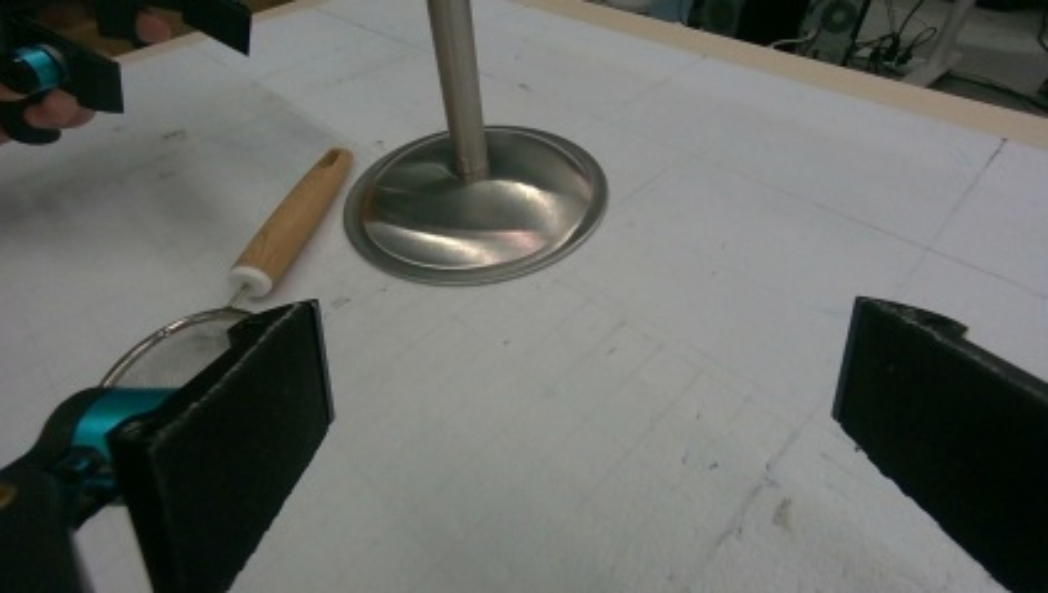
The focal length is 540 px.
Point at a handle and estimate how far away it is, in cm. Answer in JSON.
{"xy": [270, 253], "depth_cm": 25.6}
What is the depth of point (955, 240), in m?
0.256
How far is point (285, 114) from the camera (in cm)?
39.2
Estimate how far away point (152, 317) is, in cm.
25.4
